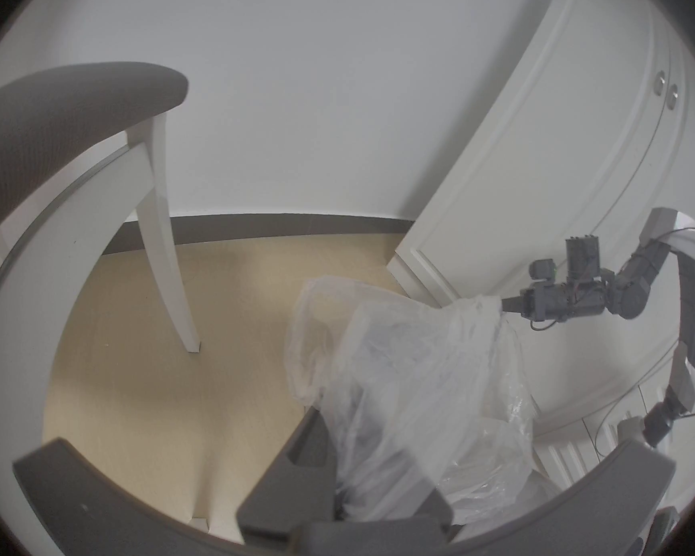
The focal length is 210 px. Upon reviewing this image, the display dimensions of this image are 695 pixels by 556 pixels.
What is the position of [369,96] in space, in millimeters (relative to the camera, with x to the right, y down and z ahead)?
(62, -492, 448)

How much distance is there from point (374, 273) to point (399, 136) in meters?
0.492

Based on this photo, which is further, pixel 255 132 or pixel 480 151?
pixel 480 151

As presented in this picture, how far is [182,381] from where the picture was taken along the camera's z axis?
11.77 inches

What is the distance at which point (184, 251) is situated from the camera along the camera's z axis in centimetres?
48.4

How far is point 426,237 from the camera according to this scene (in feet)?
2.125

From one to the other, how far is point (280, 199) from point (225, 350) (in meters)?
0.443

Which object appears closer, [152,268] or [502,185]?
[152,268]

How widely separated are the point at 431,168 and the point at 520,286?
0.616 meters

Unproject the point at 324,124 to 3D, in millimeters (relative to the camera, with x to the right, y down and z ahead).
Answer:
(-58, -402, 466)

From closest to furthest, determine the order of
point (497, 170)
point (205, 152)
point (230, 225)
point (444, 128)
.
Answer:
point (205, 152) → point (497, 170) → point (230, 225) → point (444, 128)

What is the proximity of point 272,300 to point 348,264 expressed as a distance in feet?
1.041

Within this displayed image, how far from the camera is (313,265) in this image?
66.2cm

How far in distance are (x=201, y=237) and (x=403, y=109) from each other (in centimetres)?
72.2

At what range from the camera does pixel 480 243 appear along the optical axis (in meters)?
0.512

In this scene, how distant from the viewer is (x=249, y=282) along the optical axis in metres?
0.520

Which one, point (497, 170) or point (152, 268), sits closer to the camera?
point (152, 268)

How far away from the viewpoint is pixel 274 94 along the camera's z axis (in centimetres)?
34.9

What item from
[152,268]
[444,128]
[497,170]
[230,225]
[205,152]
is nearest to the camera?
[152,268]

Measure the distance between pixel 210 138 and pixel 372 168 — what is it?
1.648 ft

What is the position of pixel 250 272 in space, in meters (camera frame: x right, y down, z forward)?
(-0.270, -0.016, 0.541)

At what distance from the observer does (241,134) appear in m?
0.384

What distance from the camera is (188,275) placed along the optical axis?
17.67 inches
